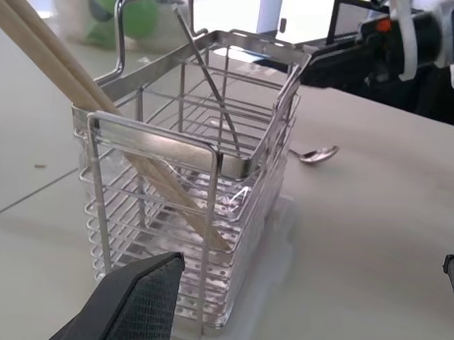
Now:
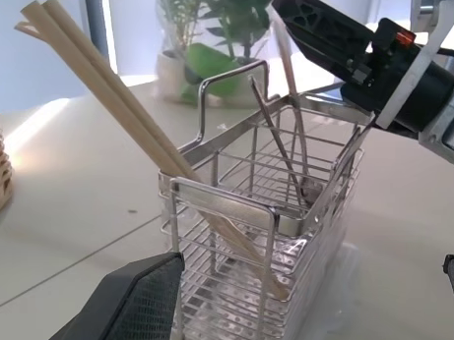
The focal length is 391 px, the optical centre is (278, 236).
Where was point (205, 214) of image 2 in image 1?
[133, 157]
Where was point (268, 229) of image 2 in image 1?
[210, 171]
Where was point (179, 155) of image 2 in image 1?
[97, 87]
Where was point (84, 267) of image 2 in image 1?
out of view
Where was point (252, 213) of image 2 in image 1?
[191, 153]
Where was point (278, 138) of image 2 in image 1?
[209, 76]
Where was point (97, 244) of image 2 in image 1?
[0, 204]
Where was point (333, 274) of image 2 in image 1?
[272, 226]
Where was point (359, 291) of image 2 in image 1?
[300, 241]
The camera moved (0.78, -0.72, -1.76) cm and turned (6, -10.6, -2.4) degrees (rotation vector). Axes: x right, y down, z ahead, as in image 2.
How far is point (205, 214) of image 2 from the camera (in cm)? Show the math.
In image 1: (133, 157)
Lens distortion: small
Without the rotation = (133, 157) rotated by (-6, 10.6, 2.4) degrees = (215, 198)
Shift in y = 198 - 214 = -16 px
Pixels from centre = 198 - 236 = -38 px
Depth = (focal length * move down - pixels from centre * move ahead) / shift = (391 * (-0.72) - (-38) * (-1.76)) / (-16) = (-281.52 - 66.88) / (-16) = -348.4 / (-16) = 21.8 cm
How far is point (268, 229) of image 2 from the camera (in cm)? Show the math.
In image 1: (210, 171)
Lens distortion: small
Without the rotation = (210, 171) rotated by (-6, 10.6, 2.4) degrees = (285, 212)
Shift in x = 285 - 268 = 17 px
Pixels from centre = 285 - 278 = 7 px
Depth = (focal length * move right - pixels from centre * move ahead) / shift = (391 * 0.78 - 7 * (-1.76)) / 17 = (304.98 - (-12.32)) / 17 = 317.3 / 17 = 18.7 cm
